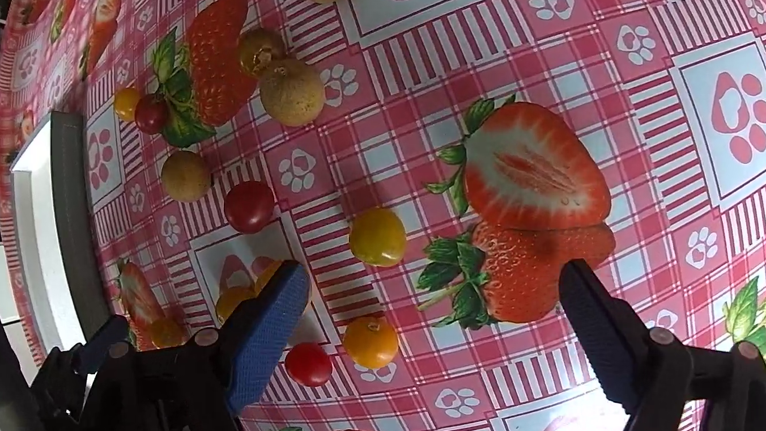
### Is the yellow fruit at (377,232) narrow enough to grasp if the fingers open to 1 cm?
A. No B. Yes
A.

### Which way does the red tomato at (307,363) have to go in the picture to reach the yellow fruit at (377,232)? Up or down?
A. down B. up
B.

